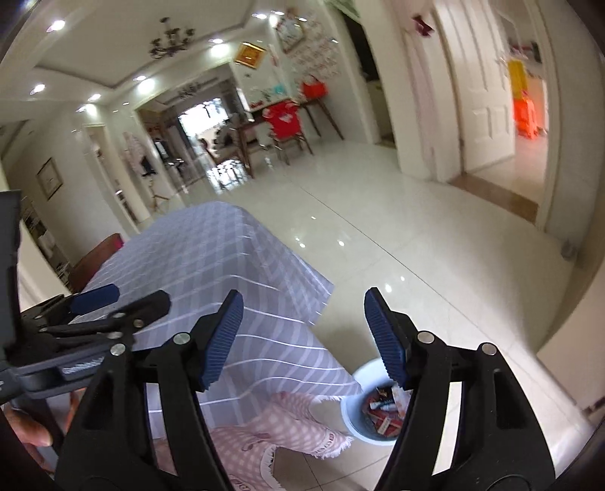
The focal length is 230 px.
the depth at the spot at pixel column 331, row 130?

Roughly 3.29 m.

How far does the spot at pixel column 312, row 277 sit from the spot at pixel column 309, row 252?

Estimated: 0.77 m.

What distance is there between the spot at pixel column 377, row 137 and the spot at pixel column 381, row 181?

Approximately 1.18 m.

